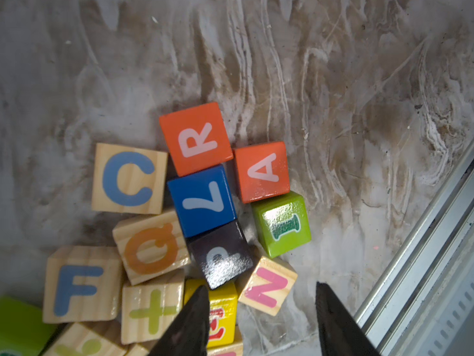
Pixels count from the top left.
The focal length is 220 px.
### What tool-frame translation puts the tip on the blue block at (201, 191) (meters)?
left 0.034 m, up 0.027 m and forward 0.036 m

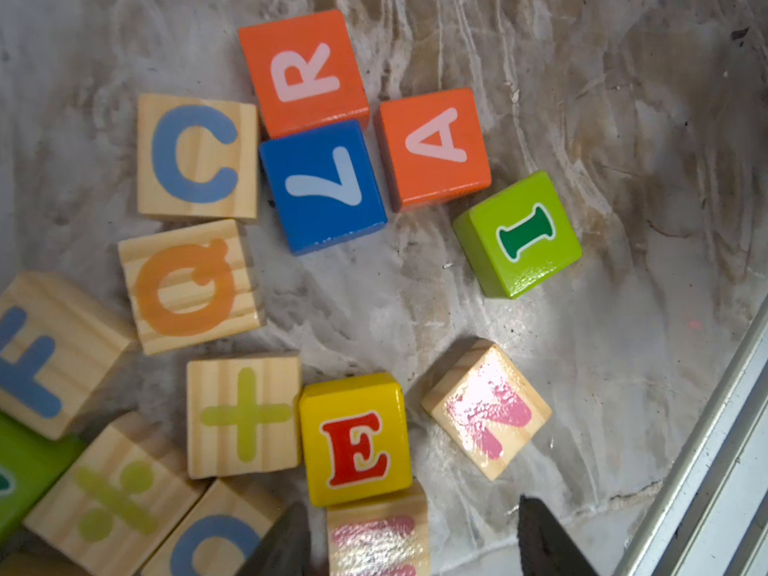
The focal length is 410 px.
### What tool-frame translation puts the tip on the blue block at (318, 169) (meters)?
left 0.029 m, up 0.063 m and forward 0.056 m

